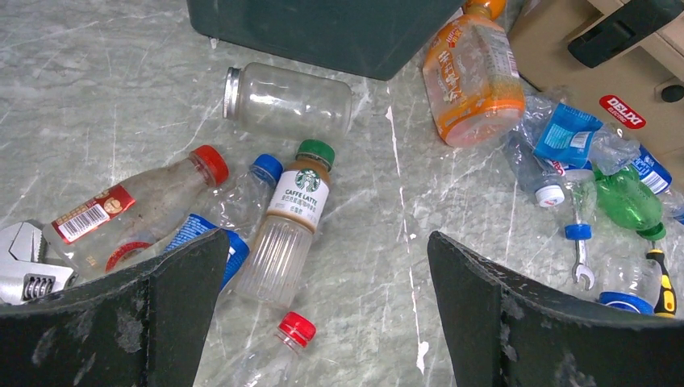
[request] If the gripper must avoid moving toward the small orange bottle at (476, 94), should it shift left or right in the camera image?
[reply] Left.
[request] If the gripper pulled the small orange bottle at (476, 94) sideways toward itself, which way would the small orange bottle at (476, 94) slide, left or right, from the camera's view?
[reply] Left.
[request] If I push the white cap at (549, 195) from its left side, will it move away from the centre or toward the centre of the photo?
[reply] Away from the centre.
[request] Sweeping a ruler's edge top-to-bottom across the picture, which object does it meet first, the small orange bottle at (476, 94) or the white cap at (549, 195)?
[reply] The small orange bottle.
